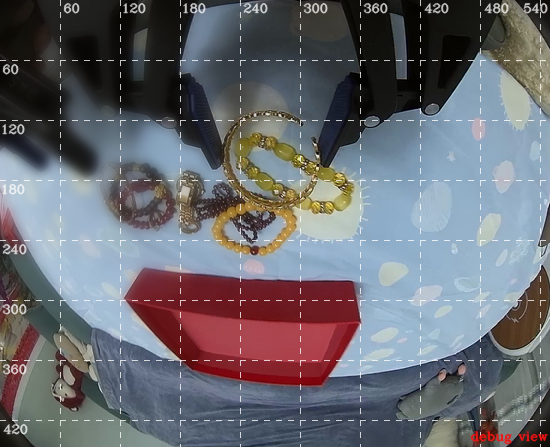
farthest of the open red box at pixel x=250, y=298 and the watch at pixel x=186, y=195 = open red box
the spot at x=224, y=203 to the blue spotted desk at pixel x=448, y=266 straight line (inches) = 9.6
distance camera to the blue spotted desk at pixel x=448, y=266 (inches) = 7.2
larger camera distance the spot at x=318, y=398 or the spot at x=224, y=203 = spot at x=318, y=398
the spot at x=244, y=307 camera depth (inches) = 7.2
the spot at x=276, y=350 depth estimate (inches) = 12.2
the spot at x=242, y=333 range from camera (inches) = 11.3
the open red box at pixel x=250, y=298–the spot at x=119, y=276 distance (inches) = 8.2
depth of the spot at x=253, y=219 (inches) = 6.6
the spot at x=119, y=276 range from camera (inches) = 9.8
